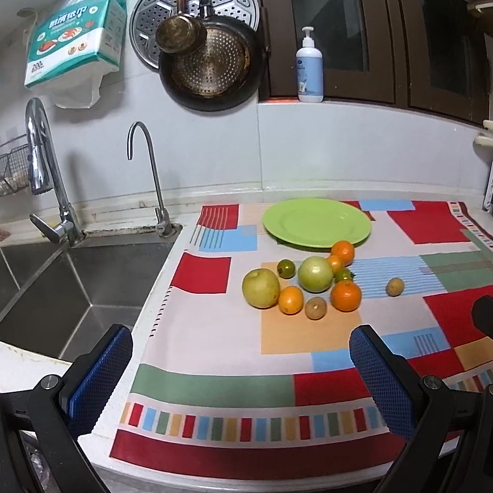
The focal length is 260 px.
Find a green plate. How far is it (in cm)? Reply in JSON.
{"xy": [316, 223], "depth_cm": 53.0}
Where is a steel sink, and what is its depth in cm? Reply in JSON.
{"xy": [42, 290], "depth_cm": 49.5}
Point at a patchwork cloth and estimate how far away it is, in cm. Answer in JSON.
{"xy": [210, 333], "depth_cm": 30.8}
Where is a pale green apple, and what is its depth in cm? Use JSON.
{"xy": [315, 274], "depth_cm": 33.6}
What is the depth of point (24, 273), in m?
0.698
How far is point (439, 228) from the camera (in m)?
0.480
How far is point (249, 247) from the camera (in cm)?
47.7
